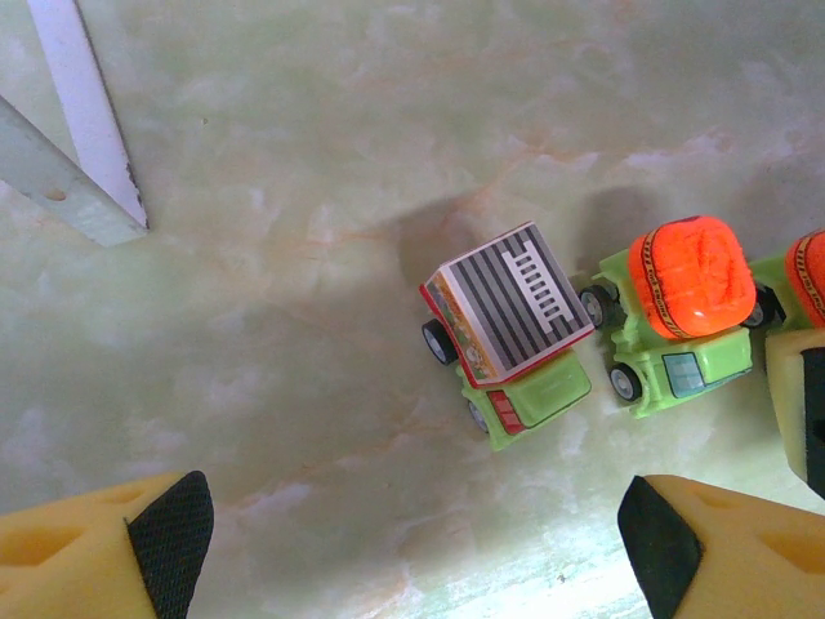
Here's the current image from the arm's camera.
left or right of the jaws: the orange-topped car at pixel (677,310)
Options: left | right
Answer:
right
Forward distance along the approach axis, fingertips to the orange-topped car at pixel (677,310)?
Options: 3.9 centimetres | 2.2 centimetres | 1.2 centimetres
Answer:
3.9 centimetres
